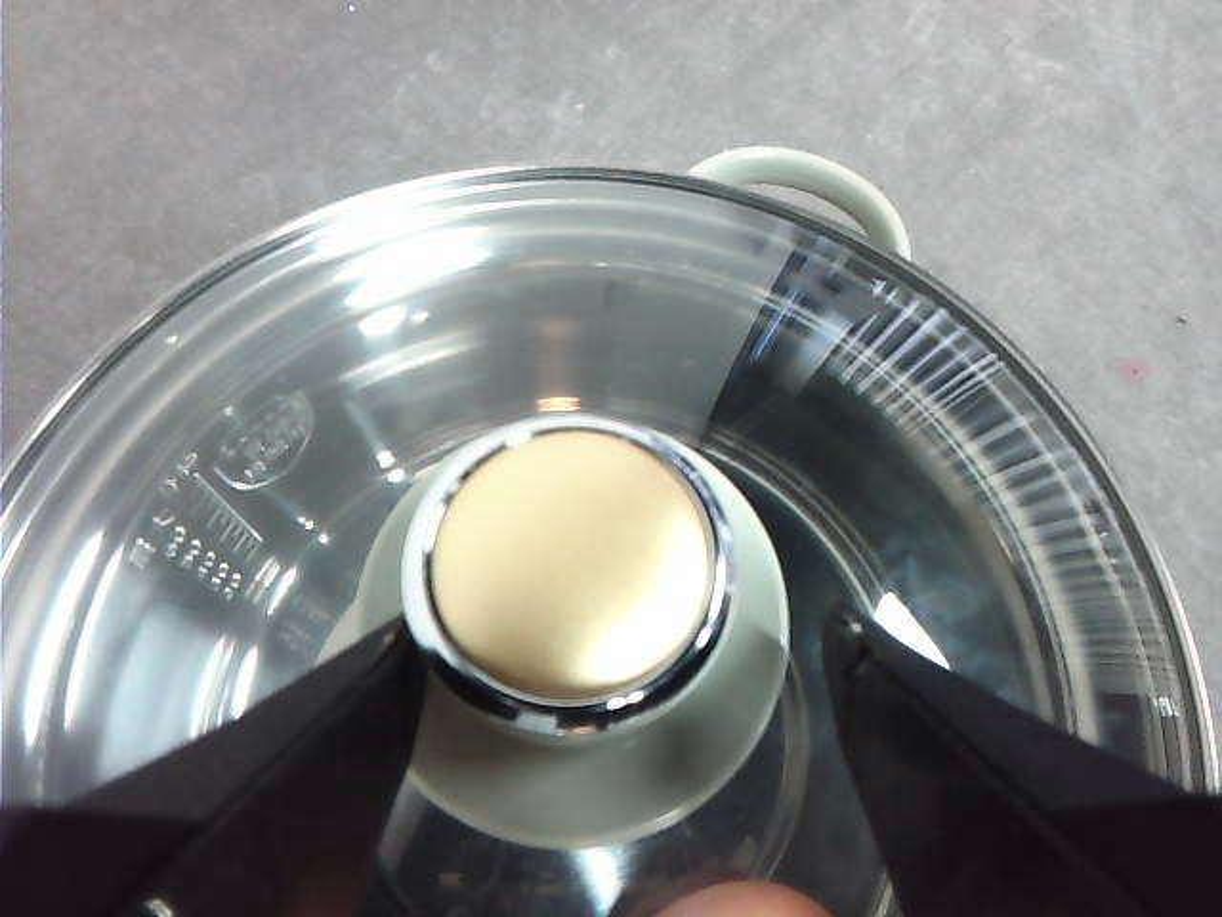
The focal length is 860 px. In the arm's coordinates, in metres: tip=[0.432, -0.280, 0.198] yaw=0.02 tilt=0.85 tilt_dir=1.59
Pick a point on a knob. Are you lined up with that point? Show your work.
Knob: pixel (575, 562)
Going straight down, the gripper lands at: (624, 635)
Error right in the image ≈ -0.007 m
Error up in the image ≈ 0.006 m
Image right, in the arm's axes = (cos(yaw), sin(yaw)) = (cos(0.02), sin(0.02)) = (1.000, 0.020)
Image up, in the arm's axes = (-sin(yaw), cos(yaw)) = (-0.020, 1.000)
Move = error right × image right + error up × image up = -0.007 × (1.000, 0.020) + 0.006 × (-0.020, 1.000) = (-0.007, 0.006) m
New position = tip + move = (0.432, -0.280) + (-0.007, 0.006) = (0.425, -0.274) m
Distance to move = √((-0.007)² + 0.006²) = 0.009 m
Lined up (within 0.02 m)? 0.009 < 0.02, so yes
